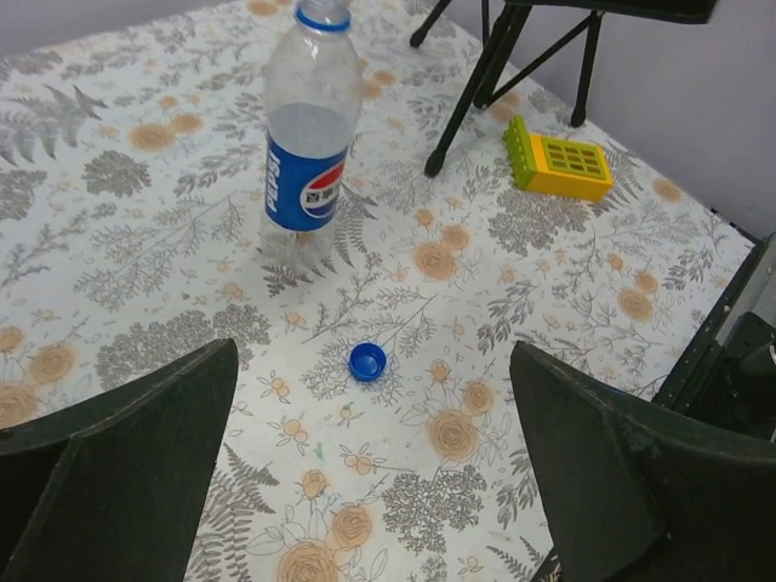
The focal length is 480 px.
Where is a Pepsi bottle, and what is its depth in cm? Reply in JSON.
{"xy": [313, 84], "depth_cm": 27.9}
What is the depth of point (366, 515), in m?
0.338
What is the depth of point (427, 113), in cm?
59.6
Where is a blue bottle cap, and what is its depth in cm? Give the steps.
Pixel: (367, 357)
Edges: (367, 343), (367, 381)
Span in pixels = 381 - 343 = 38 px
Actual span ≈ 3.1 cm
Depth = focal length · actual span / span in pixels = 480 · 3.1 / 38 = 39.2 cm
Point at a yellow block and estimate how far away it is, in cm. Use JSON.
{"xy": [548, 181], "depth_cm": 54.4}
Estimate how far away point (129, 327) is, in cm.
37.4
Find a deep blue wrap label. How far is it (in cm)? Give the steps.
Pixel: (303, 184)
Edges: (266, 181), (338, 192)
Span in pixels = √((338 - 266)² + (192 - 181)²) = 73 px
Actual span ≈ 5.3 cm
Depth = focal length · actual span / span in pixels = 480 · 5.3 / 73 = 34.8 cm
